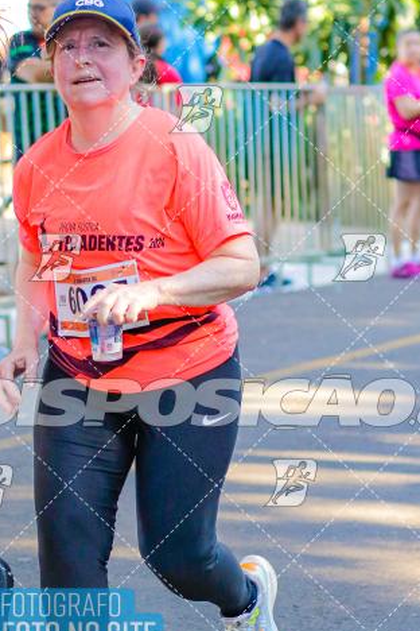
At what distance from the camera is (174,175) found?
4.00 meters

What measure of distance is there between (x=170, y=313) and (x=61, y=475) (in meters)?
0.42

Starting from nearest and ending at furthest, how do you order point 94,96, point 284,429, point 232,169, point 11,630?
point 94,96 < point 11,630 < point 284,429 < point 232,169

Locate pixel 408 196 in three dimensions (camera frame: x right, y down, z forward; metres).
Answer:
(1.47, -0.88, 13.69)

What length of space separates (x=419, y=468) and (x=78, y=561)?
341cm

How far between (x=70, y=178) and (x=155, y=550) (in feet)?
2.75

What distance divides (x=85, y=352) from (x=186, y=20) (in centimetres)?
1376

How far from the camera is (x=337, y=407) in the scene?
27.8ft

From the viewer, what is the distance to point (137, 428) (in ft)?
13.3

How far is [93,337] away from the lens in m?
3.97

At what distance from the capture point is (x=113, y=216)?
3.97 metres

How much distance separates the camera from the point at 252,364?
9491 mm

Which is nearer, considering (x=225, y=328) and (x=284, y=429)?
(x=225, y=328)

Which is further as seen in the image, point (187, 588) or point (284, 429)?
point (284, 429)

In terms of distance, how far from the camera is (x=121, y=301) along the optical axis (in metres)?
3.68

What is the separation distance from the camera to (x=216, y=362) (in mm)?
4096

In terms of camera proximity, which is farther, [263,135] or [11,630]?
[263,135]

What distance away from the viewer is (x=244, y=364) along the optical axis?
9.49 metres

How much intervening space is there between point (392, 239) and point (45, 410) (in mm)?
9912

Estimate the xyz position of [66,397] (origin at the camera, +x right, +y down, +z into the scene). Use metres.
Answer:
(-0.32, 0.18, 4.07)

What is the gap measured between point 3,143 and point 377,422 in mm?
3076

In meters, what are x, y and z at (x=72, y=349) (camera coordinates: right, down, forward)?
(-0.30, 0.08, 4.09)

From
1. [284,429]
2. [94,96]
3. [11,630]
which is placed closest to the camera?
[94,96]
